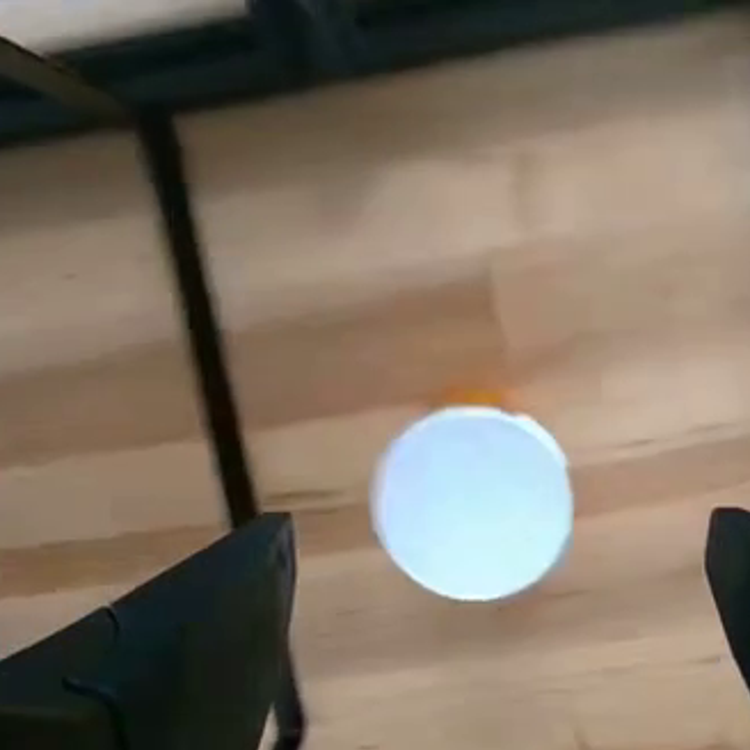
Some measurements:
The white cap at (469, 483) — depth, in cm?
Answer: 17.0 cm.
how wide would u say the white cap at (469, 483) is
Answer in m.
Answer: 0.046 m.
